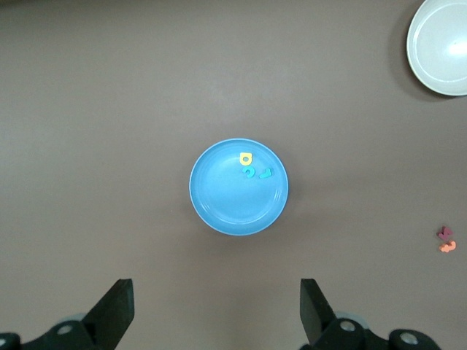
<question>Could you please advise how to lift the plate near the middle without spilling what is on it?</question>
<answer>Grip it gently by the rim and keep it level as you lift.</answer>
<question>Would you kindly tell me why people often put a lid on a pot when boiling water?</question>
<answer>The lid traps heat, so the water boils sooner and uses less energy.</answer>
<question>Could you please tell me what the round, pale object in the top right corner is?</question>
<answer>A white plate or dish</answer>
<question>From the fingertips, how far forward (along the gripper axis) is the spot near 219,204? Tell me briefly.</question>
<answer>42.2 centimetres.</answer>
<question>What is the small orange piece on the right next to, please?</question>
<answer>A small dark pink piece</answer>
